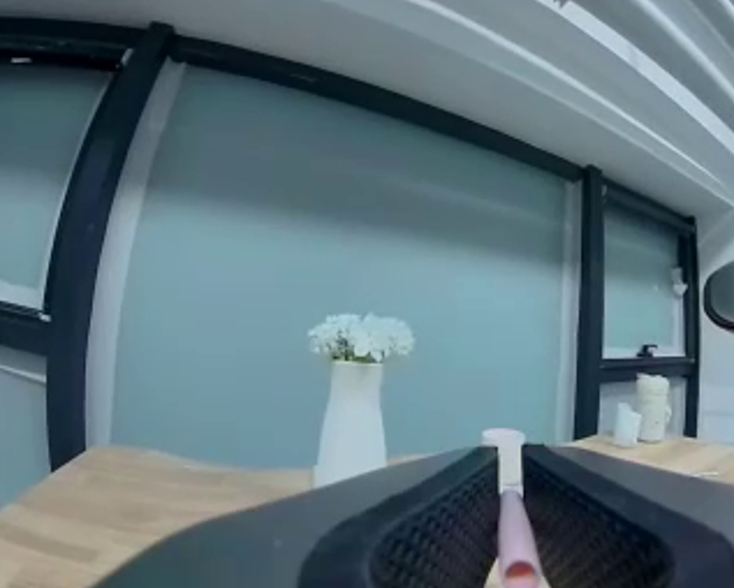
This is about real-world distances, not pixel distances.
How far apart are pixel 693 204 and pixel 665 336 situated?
0.743 metres

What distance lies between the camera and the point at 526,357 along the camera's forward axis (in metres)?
1.166

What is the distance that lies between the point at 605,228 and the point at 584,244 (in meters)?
0.233

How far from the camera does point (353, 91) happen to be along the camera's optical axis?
3.432ft

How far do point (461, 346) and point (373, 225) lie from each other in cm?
48.1

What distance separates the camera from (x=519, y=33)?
0.857 meters

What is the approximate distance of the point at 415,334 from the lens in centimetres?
109.4

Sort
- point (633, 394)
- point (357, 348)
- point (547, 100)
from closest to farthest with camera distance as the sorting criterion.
point (357, 348) → point (547, 100) → point (633, 394)

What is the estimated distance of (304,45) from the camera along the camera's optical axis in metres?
0.925

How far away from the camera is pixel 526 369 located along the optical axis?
1.163m

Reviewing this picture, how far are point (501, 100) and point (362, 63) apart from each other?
1.486ft

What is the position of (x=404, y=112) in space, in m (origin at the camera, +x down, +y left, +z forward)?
(-0.602, -0.094, 1.088)

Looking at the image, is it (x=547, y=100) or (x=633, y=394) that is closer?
(x=547, y=100)

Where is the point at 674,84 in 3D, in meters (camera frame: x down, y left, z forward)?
(-0.847, -1.137, 0.857)

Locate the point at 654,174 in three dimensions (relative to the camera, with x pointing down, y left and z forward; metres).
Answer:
(-0.522, -1.197, 1.096)

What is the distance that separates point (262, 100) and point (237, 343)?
717 mm

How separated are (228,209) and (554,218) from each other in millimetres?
1160

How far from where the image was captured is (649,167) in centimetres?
106.0

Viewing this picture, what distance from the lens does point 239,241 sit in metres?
1.012

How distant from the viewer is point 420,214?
1122 mm

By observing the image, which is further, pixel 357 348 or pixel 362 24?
pixel 362 24

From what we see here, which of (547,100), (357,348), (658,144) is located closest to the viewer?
(357,348)

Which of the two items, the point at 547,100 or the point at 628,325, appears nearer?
the point at 547,100
